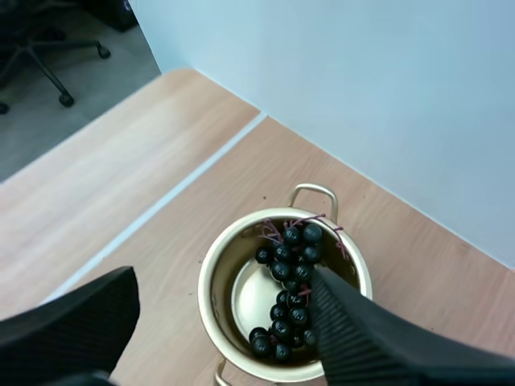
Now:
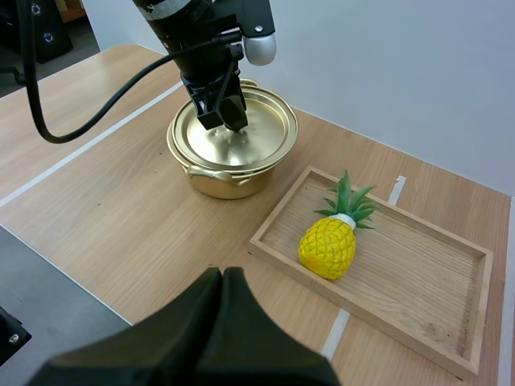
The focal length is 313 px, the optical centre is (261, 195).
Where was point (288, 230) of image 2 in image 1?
out of view
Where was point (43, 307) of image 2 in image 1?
hidden
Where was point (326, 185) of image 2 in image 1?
hidden
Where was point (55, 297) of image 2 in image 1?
hidden
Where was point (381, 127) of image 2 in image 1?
out of view
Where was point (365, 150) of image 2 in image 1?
[488, 286]
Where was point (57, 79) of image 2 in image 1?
[102, 126]
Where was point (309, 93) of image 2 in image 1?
[411, 183]
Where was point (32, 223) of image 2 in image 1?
hidden
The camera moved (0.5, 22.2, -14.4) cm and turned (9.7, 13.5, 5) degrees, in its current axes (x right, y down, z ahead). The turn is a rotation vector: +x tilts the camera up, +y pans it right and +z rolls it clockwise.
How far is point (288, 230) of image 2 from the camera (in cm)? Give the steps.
Match in image 1: out of view, so can't triangulate
Depth by eye ≈ 40.2 cm
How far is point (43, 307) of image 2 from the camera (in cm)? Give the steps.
Match in image 1: hidden, so can't triangulate
Depth by eye ≈ 102.7 cm
